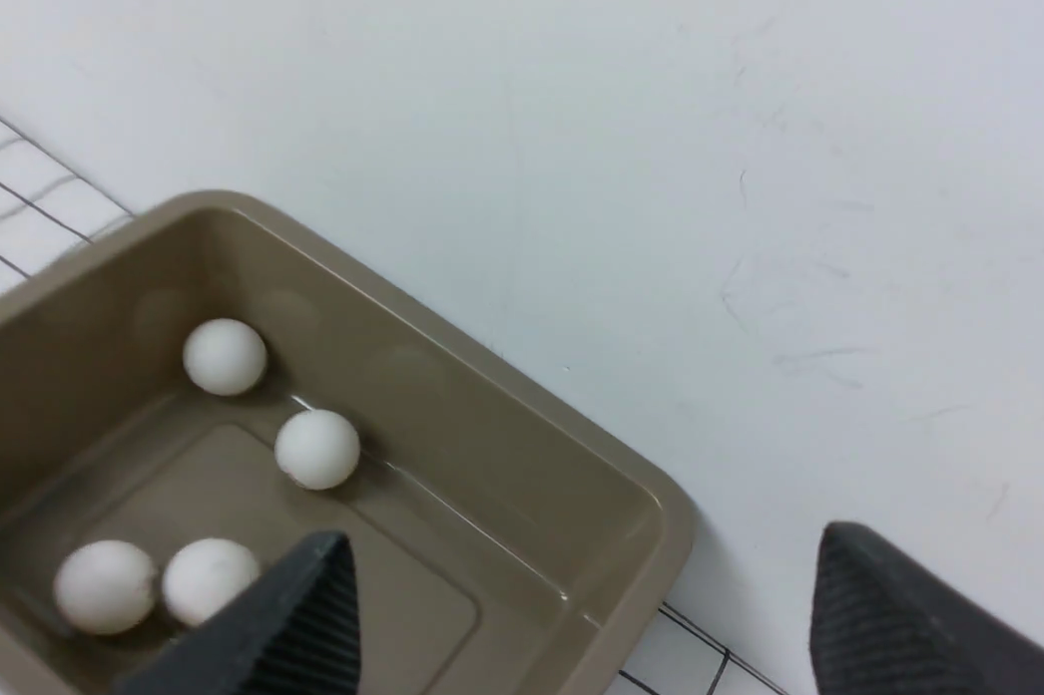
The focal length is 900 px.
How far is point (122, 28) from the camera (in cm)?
45.2
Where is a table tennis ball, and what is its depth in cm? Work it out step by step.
Position in the image: (226, 354)
Edge pixels: (225, 319), (225, 395)
Apparent span = 395 - 319 = 76 px
Physical span: about 4.0 cm
Depth = focal length * physical span / apparent span = 900 * 4.0 / 76 = 47.4 cm
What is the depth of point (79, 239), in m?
0.548
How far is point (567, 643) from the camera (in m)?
0.417
